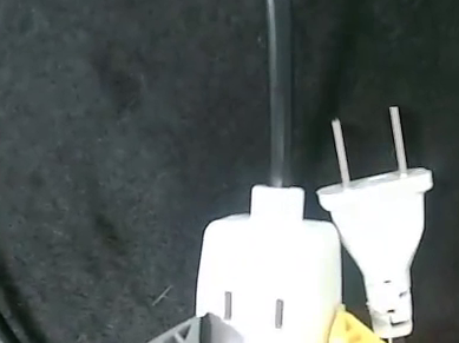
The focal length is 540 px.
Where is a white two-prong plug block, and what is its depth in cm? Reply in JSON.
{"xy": [268, 281], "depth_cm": 11.3}
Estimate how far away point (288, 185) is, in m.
0.113
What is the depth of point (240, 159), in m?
0.127
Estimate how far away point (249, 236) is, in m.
0.113
